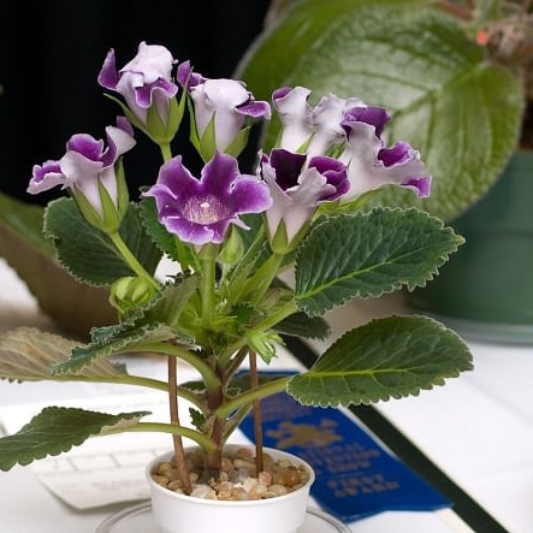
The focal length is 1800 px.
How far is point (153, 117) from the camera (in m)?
0.649
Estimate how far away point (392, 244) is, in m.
0.636
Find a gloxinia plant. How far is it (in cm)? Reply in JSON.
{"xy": [226, 260], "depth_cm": 64.7}
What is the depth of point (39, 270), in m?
1.045
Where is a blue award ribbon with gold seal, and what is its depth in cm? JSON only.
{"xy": [343, 461], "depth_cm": 85.0}
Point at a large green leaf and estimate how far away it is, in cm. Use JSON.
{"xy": [17, 244], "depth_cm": 103.3}
